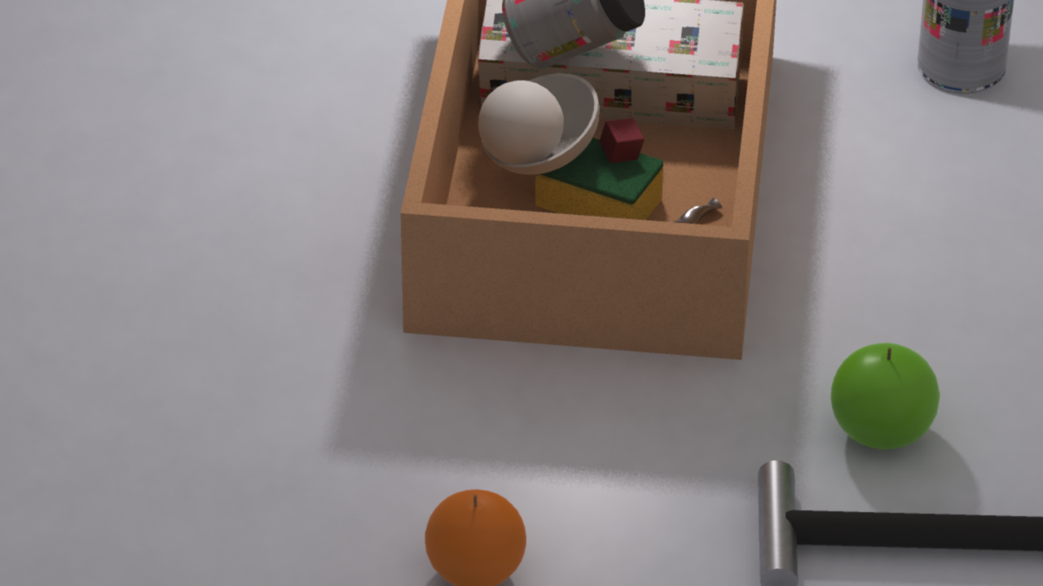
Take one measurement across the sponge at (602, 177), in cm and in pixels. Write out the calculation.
Real size ≈ 9.3 cm
Edge pixels: (544, 173), (661, 182)
Size in pixels = √((661 - 544)² + (182 - 173)²) = 117 px
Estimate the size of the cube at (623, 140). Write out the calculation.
Real size ≈ 3.5 cm
Edge pixels: (600, 143), (643, 138)
Size in pixels = √((643 - 600)² + (143 - 138)²) = 43 px
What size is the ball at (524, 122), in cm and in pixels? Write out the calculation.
Real size ≈ 6.6 cm
Edge pixels: (478, 122), (563, 122)
Size in pixels = 563 - 478 = 85 px
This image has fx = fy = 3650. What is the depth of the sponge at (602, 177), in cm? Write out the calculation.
Depth = focal length × real size / size in pixels = 3650 × 9.3 / 117 = 290.1 cm
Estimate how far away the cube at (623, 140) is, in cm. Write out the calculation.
Depth = focal length × real size / size in pixels = 3650 × 3.5 / 43 = 297.1 cm
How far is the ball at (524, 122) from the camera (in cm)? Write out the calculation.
Depth = focal length × real size / size in pixels = 3650 × 6.6 / 85 = 283.4 cm
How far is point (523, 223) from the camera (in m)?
2.711
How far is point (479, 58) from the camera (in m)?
2.936
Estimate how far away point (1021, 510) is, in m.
2.654
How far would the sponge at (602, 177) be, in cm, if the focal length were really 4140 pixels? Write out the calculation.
Depth = focal length × real size / size in pixels = 4140 × 9.3 / 117 = 329.1 cm
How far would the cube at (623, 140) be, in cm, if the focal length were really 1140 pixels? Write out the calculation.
Depth = focal length × real size / size in pixels = 1140 × 3.5 / 43 = 92.8 cm
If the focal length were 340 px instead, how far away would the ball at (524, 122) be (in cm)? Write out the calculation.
Depth = focal length × real size / size in pixels = 340 × 6.6 / 85 = 26.4 cm
